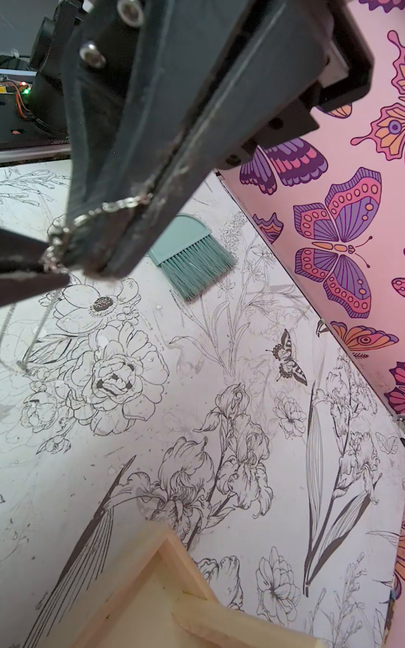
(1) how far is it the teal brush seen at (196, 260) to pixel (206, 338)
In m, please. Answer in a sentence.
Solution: It's about 0.111 metres.
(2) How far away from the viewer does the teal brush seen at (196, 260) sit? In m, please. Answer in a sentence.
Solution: I'd estimate 0.459 metres.
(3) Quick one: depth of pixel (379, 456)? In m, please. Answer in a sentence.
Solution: The depth is 0.570 metres.
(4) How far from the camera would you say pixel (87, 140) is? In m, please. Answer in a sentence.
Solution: The depth is 0.080 metres.
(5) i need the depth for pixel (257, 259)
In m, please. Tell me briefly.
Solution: Roughly 0.557 metres from the viewpoint.
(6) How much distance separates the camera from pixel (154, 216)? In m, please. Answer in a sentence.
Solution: It's 0.067 metres away.
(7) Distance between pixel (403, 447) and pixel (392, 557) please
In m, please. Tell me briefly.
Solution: Close to 0.176 metres.
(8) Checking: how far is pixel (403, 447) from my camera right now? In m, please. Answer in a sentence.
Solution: That's 0.620 metres.
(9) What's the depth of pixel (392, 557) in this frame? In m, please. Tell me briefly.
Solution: Approximately 0.511 metres.
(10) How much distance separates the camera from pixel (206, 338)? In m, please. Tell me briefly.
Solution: Depth: 0.442 metres.
